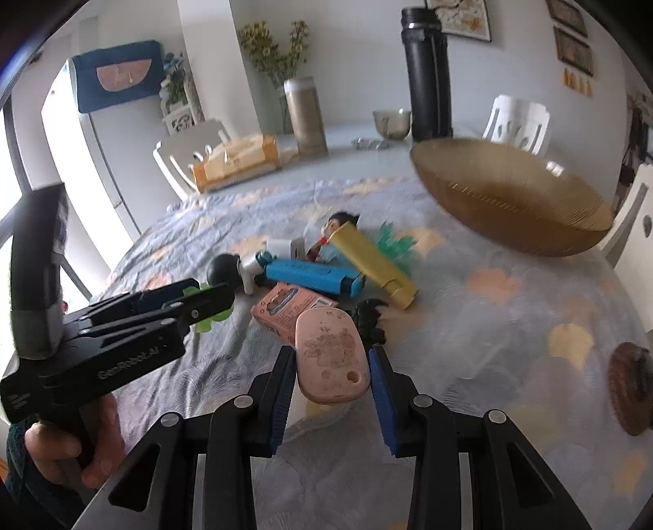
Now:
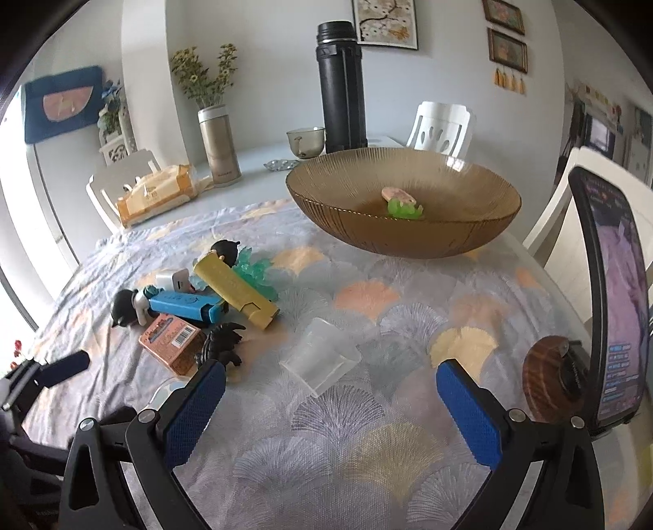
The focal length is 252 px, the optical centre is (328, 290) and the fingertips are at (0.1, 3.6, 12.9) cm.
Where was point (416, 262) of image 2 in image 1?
[528, 257]
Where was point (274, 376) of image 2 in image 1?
[421, 357]
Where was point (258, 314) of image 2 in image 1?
[401, 292]
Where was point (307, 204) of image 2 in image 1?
[437, 185]
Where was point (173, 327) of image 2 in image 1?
[300, 299]
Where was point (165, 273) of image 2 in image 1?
[280, 239]
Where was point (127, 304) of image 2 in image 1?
[229, 270]
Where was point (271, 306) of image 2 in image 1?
[412, 285]
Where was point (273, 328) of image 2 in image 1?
[413, 308]
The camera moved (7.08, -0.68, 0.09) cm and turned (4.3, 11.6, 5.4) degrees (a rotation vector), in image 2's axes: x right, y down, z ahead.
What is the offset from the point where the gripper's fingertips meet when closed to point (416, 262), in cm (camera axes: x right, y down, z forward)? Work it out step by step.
In image 1: (528, 257)
Lens distortion: too large to triangulate
Estimated depth ~ 24.0 cm
Right of the camera ~ 8.8 cm
Down from the camera ~ -2.8 cm
From the fingertips = (right, down, depth) - fingertips = (8.8, -2.8, 24.0) - (0.1, 3.6, 12.9) = (8.7, -6.4, 11.1) cm
Would the fingertips close on that exact spot? no
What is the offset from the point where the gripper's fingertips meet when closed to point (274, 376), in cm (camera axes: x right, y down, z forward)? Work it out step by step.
In image 1: (421, 357)
Lens distortion: too large to triangulate
Estimated depth ~ 16.2 cm
Right of the camera ~ -3.7 cm
Down from the camera ~ 5.9 cm
From the fingertips = (right, down, depth) - fingertips = (-3.7, 5.9, 16.2) - (0.1, 3.6, 12.9) = (-3.8, 2.3, 3.3) cm
Would the fingertips close on that exact spot? no
